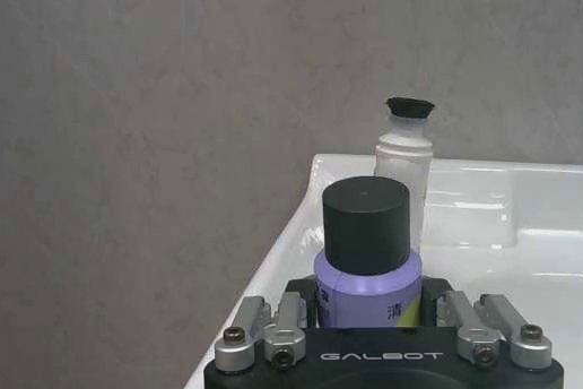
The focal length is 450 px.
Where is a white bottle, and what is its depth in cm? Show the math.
Pixel: (403, 152)
Edge pixels: (375, 169), (427, 176)
Size in pixels = √((427 - 375)² + (176 - 169)²) = 52 px
Real size ≈ 3.5 cm
Distance from the camera = focal length · real size / size in pixels = 450 · 3.5 / 52 = 30.3 cm
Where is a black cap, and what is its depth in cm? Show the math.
Pixel: (411, 107)
Edge pixels: (387, 105), (431, 110)
Size in pixels = √((431 - 387)² + (110 - 105)²) = 44 px
Real size ≈ 2.9 cm
Distance from the camera = focal length · real size / size in pixels = 450 · 2.9 / 44 = 29.7 cm
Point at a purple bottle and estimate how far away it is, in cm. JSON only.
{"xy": [368, 270], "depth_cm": 17.9}
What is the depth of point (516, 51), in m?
0.457
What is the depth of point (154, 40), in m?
0.490
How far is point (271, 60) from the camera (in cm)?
48.4
